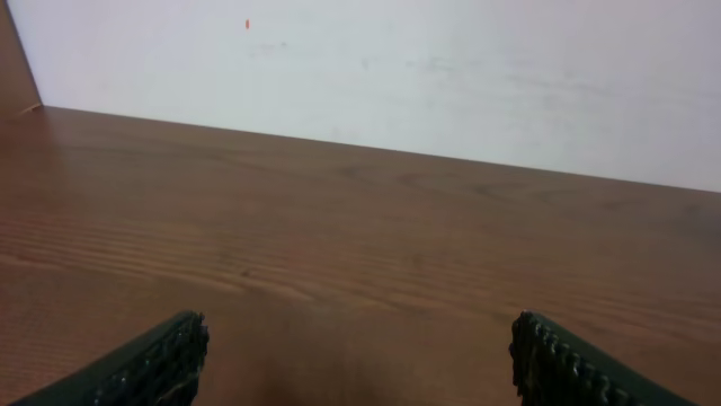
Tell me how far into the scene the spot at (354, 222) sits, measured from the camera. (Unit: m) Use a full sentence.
From the viewpoint of this photo, the spot at (354, 222) is 0.426 m away.
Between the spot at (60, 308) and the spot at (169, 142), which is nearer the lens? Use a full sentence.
Depth-wise, of the spot at (169, 142) and the spot at (60, 308), the nearer is the spot at (60, 308).
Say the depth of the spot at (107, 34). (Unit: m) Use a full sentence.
Along the camera's viewing axis, the spot at (107, 34) is 0.541 m out.
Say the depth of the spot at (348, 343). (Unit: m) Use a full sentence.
The camera sees the spot at (348, 343) at a depth of 0.285 m.
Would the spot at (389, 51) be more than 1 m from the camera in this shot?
No
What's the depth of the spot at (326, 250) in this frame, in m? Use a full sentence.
In this image, the depth of the spot at (326, 250) is roughly 0.376 m.
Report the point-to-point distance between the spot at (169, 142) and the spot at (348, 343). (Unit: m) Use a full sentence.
The direct distance between the spot at (169, 142) and the spot at (348, 343) works out to 0.427 m.
